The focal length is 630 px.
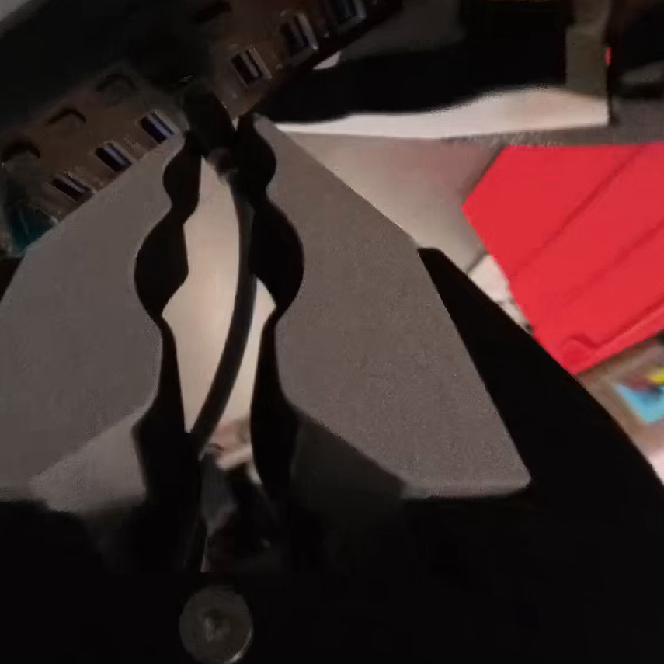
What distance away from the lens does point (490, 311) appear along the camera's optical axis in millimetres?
92

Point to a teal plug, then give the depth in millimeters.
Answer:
(25, 220), 145 millimeters

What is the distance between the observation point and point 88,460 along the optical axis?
6.8 centimetres

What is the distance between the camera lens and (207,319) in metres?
0.34

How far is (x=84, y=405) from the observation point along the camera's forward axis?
2.84 inches

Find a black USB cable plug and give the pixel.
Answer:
[212,111]

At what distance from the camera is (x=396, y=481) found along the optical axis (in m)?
0.07

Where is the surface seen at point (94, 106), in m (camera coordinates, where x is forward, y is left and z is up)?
(0.125, 0.053, 0.050)

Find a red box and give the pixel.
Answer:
[646, 236]

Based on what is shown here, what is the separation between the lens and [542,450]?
0.08m

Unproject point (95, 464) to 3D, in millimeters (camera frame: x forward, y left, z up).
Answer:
(69, 26, -14)

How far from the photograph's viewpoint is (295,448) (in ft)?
0.25

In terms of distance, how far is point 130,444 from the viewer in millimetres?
71
